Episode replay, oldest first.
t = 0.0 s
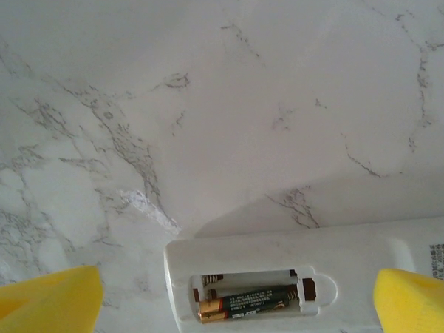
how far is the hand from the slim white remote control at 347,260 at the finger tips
6.2 cm.
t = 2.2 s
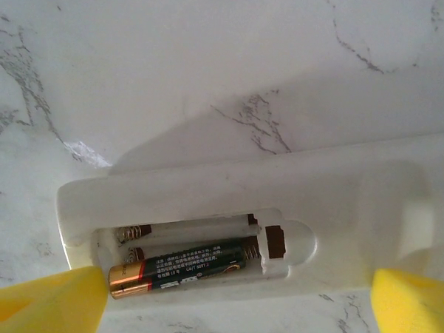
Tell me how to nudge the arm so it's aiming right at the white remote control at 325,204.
2.6 cm to the right, then 2.7 cm up.
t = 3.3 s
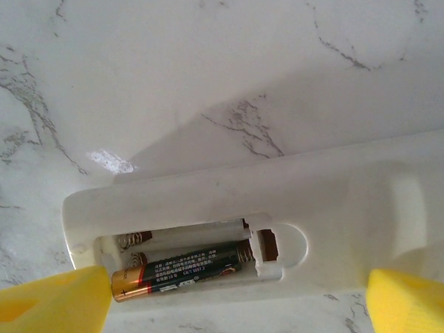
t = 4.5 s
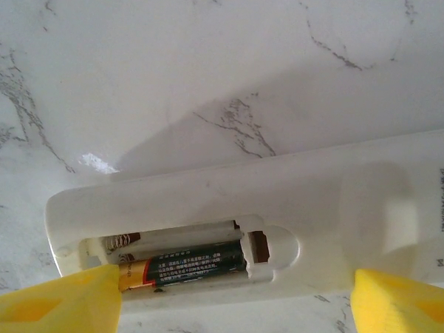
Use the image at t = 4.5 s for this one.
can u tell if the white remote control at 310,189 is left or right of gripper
Right.
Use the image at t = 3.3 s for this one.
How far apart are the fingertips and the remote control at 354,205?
4.3 cm.
